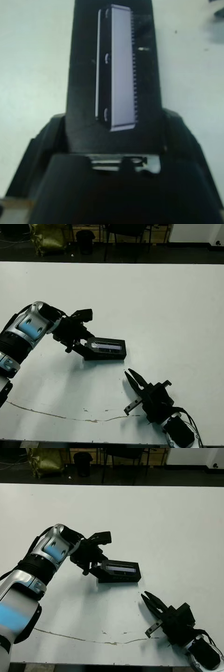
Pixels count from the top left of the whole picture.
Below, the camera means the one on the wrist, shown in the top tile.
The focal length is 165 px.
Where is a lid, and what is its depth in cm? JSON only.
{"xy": [113, 48], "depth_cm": 10.2}
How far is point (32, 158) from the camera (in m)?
0.074
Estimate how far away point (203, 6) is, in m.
0.151
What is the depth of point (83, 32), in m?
0.107
